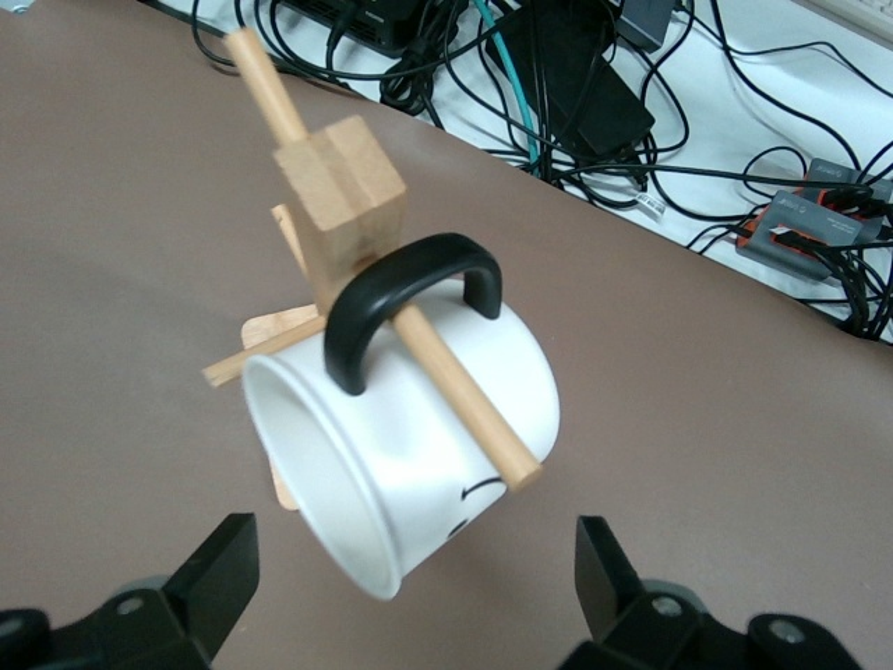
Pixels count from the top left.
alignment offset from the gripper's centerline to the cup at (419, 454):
0.1 cm to the right / 2.9 cm up
